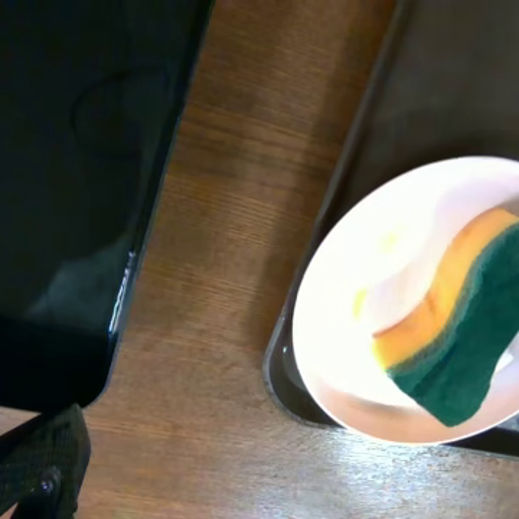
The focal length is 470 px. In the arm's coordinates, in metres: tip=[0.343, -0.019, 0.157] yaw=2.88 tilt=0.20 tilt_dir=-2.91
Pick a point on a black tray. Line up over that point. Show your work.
Black tray: at (488, 69)
Where the gripper would land: (264, 213)
Offset right in the image ≈ 0.118 m
Offset up in the image ≈ 0.073 m
Image right, in the arm's axes = (cos(yaw), sin(yaw)) = (cos(2.88), sin(2.88)) = (-0.966, 0.259)
Image up, in the arm's axes = (-sin(yaw), cos(yaw)) = (-0.259, -0.966)
Move = offset right × image right + offset up × image up = 0.118 × (-0.966, 0.259) + 0.073 × (-0.259, -0.966) = (-0.133, -0.040) m
Goal = tip + move = (0.343, -0.019) + (-0.133, -0.040) = (0.210, -0.059) m
Length of the move = √((-0.133)² + (-0.040)²) = 0.139 m
Lined up already (within 0.02 m)? 0.139 ≥ 0.02, so no
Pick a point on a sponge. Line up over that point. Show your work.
Sponge: at (503, 278)
Where the gripper would land: (264, 213)
Offset right in the image ≈ 0.124 m
Offset up in the image ≈ -0.031 m
Image right, in the arm's axes = (cos(yaw), sin(yaw)) = (cos(2.88), sin(2.88)) = (-0.966, 0.259)
Image up, in the arm's axes = (-sin(yaw), cos(yaw)) = (-0.259, -0.966)
Move = offset right × image right + offset up × image up = 0.124 × (-0.966, 0.259) + (-0.031) × (-0.259, -0.966) = (-0.112, 0.062) m
Goal = tip + move = (0.343, -0.019) + (-0.112, 0.062) = (0.231, 0.043) m
Length of the move = √((-0.112)² + 0.062²) = 0.128 m
Lined up already (within 0.02 m)? 0.128 ≥ 0.02, so no
